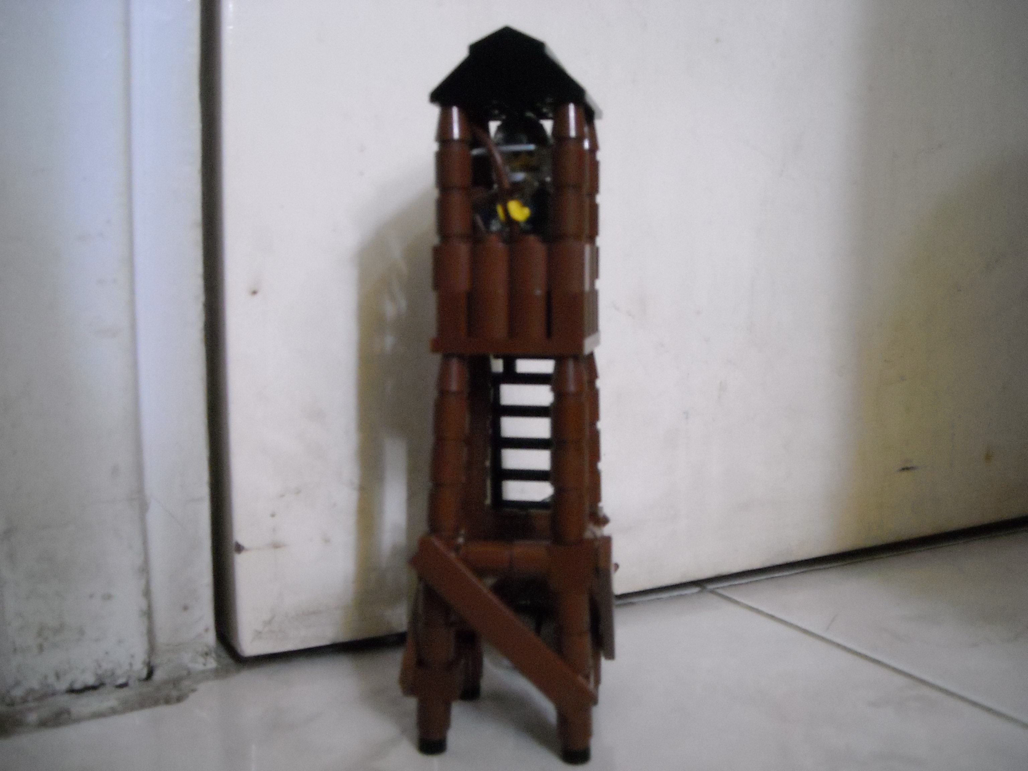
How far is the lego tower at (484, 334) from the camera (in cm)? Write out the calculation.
Opposite edges: (484, 36), (442, 751)
True size ≈ 15.9 cm
Size in the image = √((484 - 442)² + (751 - 36)²) = 716 px
Focal length ≈ 1040 px
Distance = focal length · true size / size in the image = 1040 · 15.9 / 716 = 23.1 cm
